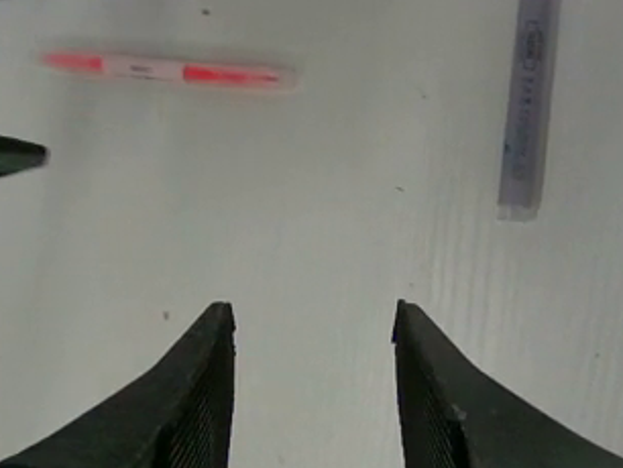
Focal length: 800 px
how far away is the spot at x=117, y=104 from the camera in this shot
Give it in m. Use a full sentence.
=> The range from the camera to the spot at x=117, y=104 is 0.376 m.
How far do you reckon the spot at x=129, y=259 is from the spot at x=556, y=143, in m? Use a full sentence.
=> The segment joining the spot at x=129, y=259 and the spot at x=556, y=143 has a length of 0.200 m.
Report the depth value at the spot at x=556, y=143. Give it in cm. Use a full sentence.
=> The spot at x=556, y=143 is at a depth of 27.7 cm.
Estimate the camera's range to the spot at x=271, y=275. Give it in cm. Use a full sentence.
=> The spot at x=271, y=275 has a depth from the camera of 33.3 cm.
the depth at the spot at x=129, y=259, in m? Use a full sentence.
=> Measured from the camera, the spot at x=129, y=259 is 0.371 m away.
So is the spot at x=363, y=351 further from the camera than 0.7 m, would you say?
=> No
